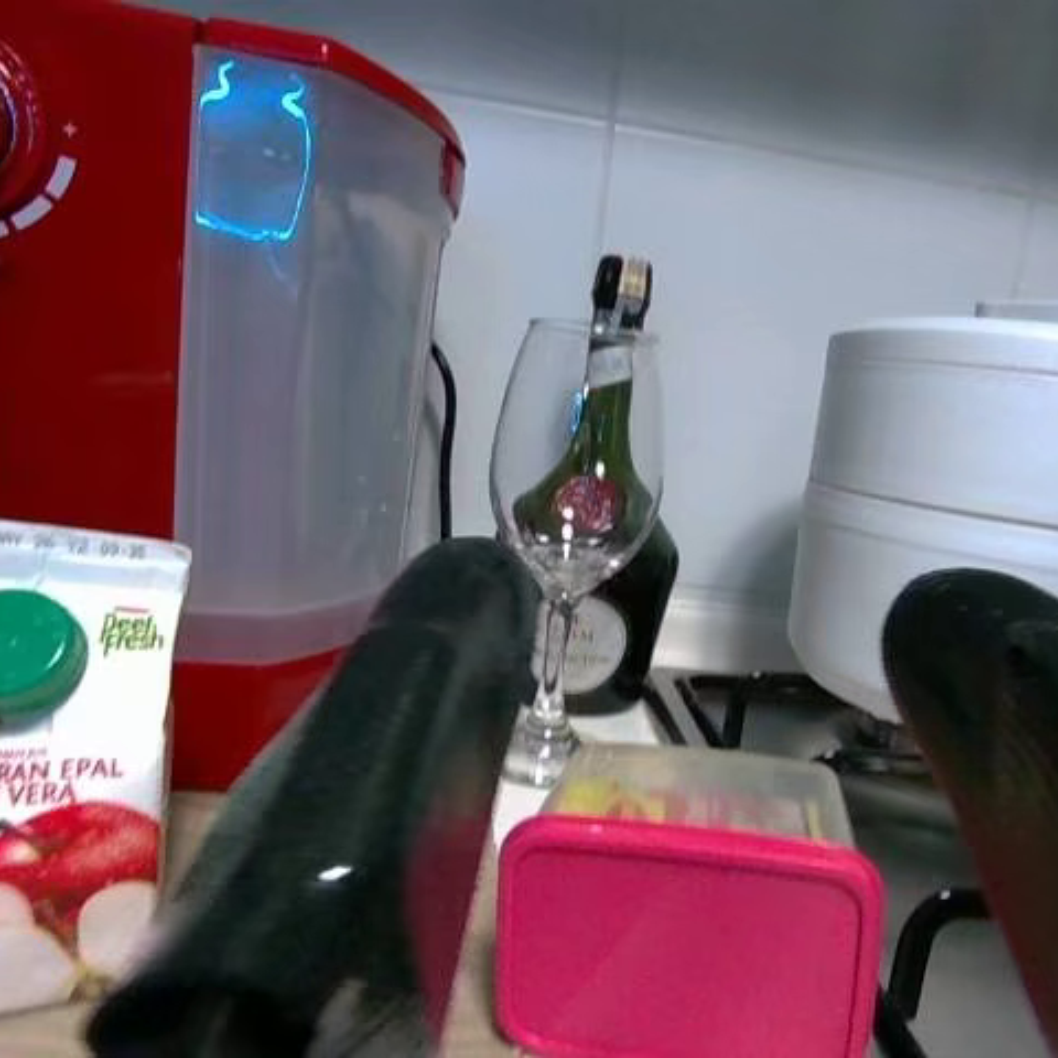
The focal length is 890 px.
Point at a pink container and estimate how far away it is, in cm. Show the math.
Pixel: (686, 926)
Edges: (497, 900), (884, 900)
Size in pixels = 884 - 497 = 387 px
Real size ≈ 9.1 cm
Depth = focal length · real size / size in pixels = 890 · 9.1 / 387 = 20.9 cm
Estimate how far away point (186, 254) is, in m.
0.301
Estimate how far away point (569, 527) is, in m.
0.387
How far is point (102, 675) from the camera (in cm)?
21.8
